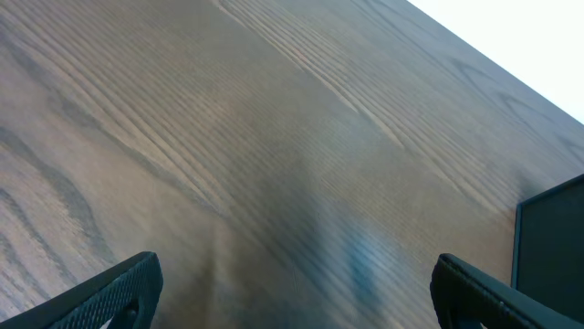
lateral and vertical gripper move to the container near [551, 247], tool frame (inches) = 8.8 right; 4.1 down
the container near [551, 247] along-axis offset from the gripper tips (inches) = 5.0
